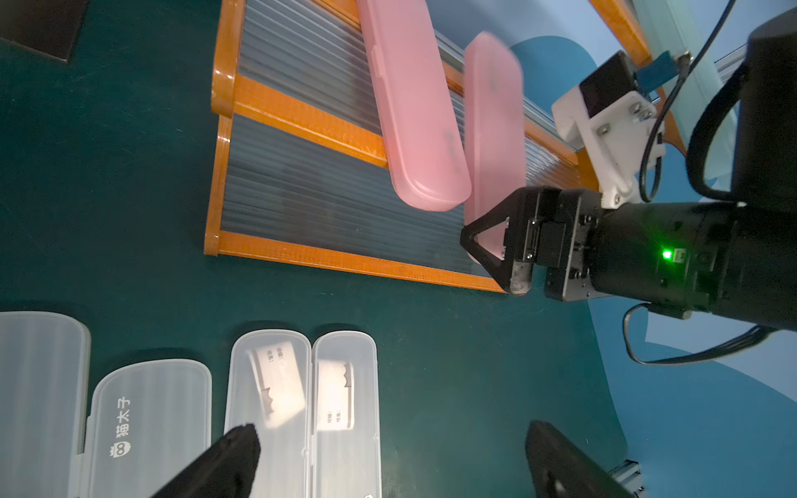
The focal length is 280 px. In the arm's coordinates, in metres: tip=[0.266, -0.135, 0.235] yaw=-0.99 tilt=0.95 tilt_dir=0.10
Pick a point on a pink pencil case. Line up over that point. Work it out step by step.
Pink pencil case: pixel (424, 151)
Spot straight below the gripper: (274, 386)
Error right in the image ~ 0.055 m
Error up in the image ~ 0.159 m
Image right, in the arm's axes = (cos(yaw), sin(yaw)) = (cos(-0.99), sin(-0.99)) = (0.549, -0.836)
Image up, in the arm's axes = (-sin(yaw), cos(yaw)) = (0.836, 0.549)
Move = error right * image right + error up * image up = 0.055 * (0.549, -0.836) + 0.159 * (0.836, 0.549) = (0.163, 0.041) m
Target = tip + move = (0.266, -0.135) + (0.163, 0.041) = (0.429, -0.094) m
Distance to move = sqrt(0.163**2 + 0.041**2) = 0.168 m
Lined up to begin with (within 0.02 m)? 0.168 >= 0.02, so no
